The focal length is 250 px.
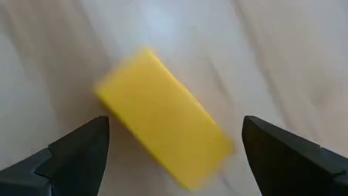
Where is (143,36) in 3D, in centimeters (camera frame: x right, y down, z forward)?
(-1.6, -3.3, 13.1)

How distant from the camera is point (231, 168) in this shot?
14.3cm

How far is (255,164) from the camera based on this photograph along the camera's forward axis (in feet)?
0.33

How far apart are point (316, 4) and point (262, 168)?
0.11 m

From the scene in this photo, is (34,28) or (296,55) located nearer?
(34,28)

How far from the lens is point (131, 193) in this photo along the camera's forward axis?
13.4 cm

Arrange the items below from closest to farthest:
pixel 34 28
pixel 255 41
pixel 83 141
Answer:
1. pixel 83 141
2. pixel 34 28
3. pixel 255 41

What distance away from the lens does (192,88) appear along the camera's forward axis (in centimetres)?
13.7

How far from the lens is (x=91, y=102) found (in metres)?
0.13

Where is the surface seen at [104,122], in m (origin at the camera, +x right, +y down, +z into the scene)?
(-0.028, 0.010, 0.098)

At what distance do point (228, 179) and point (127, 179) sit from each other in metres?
0.06

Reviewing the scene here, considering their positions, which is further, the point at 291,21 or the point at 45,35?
the point at 291,21

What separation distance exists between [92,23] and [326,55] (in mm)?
132

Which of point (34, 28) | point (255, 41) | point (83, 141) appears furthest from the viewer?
point (255, 41)

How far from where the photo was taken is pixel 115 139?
5.17 inches

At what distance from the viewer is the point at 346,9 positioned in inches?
5.92

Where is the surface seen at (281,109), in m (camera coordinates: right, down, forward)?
(0.060, 0.006, 0.146)

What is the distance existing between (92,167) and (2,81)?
7.7 centimetres

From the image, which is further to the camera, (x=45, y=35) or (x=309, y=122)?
(x=309, y=122)

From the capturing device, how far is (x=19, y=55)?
4.75 inches

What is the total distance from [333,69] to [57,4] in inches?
6.21

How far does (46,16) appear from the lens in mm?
122

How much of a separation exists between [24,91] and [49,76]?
15 mm
